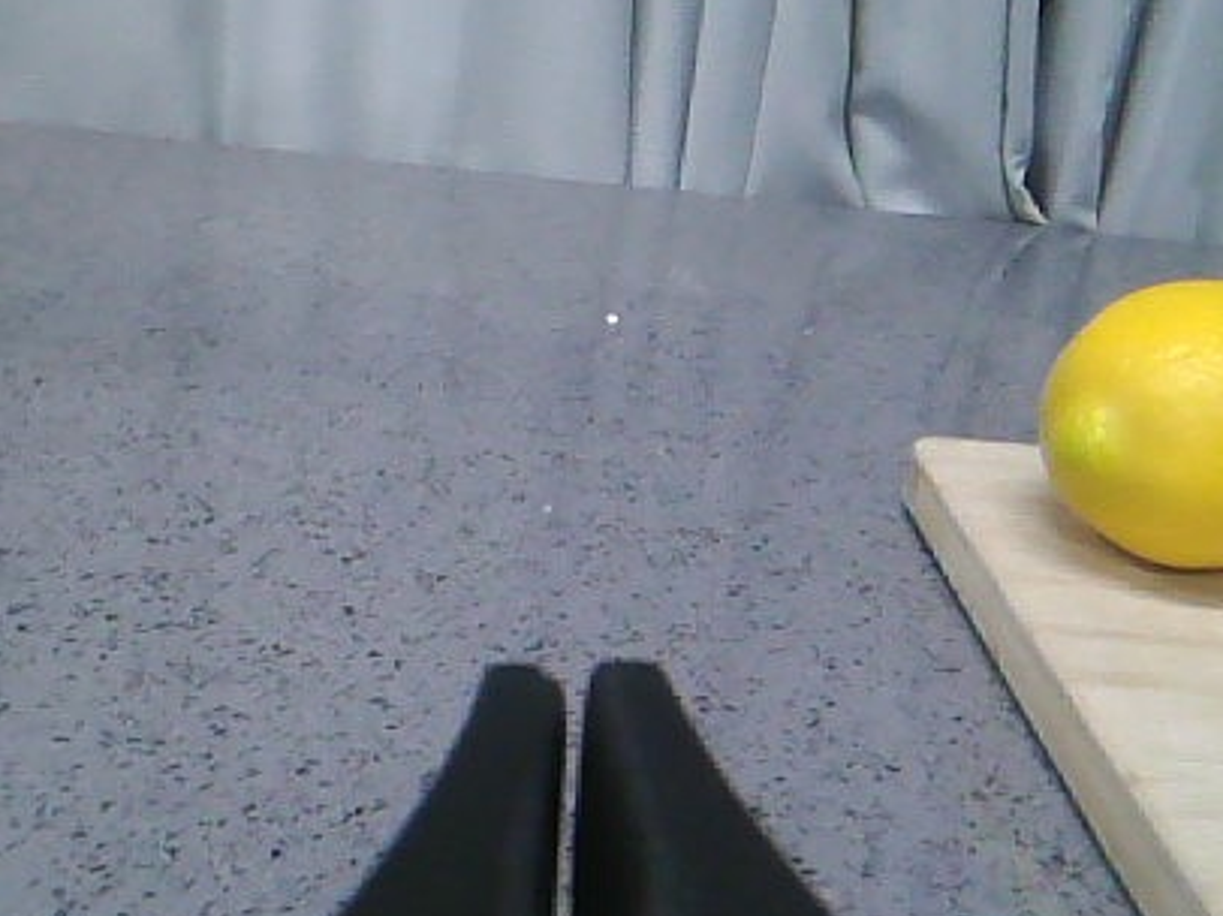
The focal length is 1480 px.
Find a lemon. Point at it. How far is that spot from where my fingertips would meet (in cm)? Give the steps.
Where the fingertips would meet: pixel (571, 768), depth ≈ 11.6 cm
Lemon: pixel (1215, 423), depth ≈ 30.9 cm
Ahead = object depth − fingertip depth = 30.9 − 11.6 = 19.3 cm
Right of the fingertips ≈ 13.2 cm
Down from the fingertips ≈ -1.7 cm
Straight-line distance = √(ahead² + right² + down²) = √(19.3² + 13.2² + (-1.7)²) = 23.4 cm
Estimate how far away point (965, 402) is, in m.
0.48
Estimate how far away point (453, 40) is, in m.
0.69
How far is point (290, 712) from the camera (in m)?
0.28
